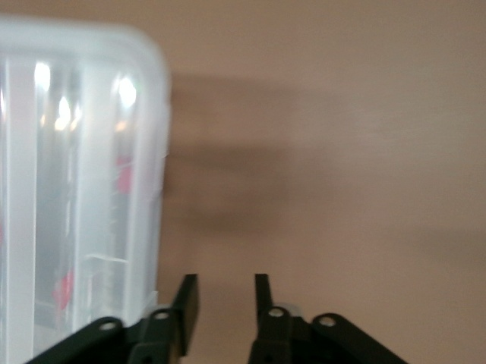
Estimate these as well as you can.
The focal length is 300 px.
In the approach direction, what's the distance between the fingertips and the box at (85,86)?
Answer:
21.5cm
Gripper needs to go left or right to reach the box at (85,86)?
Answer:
left
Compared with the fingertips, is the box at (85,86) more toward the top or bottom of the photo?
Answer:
top
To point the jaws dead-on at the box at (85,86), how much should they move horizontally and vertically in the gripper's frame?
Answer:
18.3cm left, 15.5cm up
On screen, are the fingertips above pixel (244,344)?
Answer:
yes
